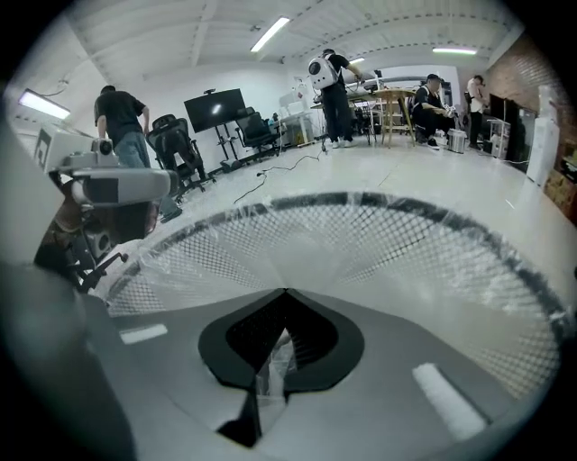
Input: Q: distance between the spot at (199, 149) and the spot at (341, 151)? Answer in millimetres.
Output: Around 2823mm, point to point.
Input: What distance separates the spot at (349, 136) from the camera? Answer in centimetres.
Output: About 167.5cm from the camera.
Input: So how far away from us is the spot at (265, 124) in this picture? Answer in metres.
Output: Depth: 2.602m.
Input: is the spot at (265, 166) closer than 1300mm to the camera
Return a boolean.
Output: false
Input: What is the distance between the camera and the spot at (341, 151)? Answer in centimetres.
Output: I'd estimate 156.8cm.
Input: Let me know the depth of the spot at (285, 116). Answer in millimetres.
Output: 2631mm, roughly.
